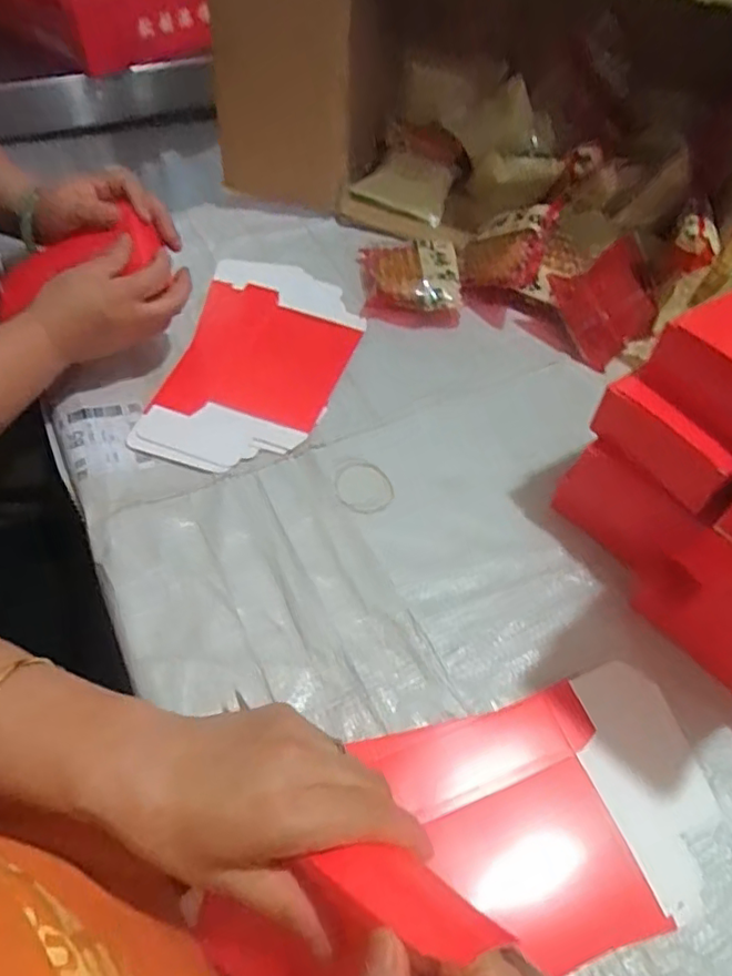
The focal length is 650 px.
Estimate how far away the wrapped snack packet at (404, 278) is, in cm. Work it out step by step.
Edges: (362, 282), (460, 282)
Physical size: about 10.7 cm
Apparent size = 460 - 362 = 98 px
Depth = focal length * physical size / apparent size = 650 * 10.7 / 98 = 71.0 cm
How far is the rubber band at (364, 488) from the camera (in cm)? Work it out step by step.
Edges: (335, 488), (393, 488)
Physical size: about 4.9 cm
Apparent size = 393 - 335 = 58 px
Depth = focal length * physical size / apparent size = 650 * 4.9 / 58 = 54.9 cm
